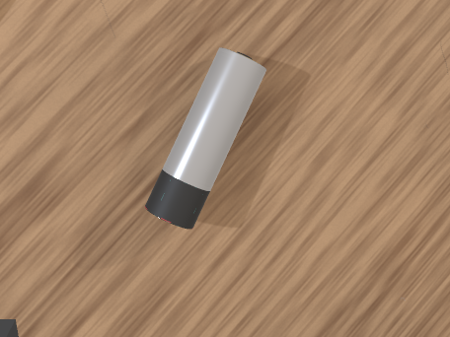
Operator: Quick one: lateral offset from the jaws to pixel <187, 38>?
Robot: 0.02 m to the left
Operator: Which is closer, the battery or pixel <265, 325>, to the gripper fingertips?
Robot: the battery
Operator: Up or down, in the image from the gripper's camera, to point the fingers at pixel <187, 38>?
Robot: up
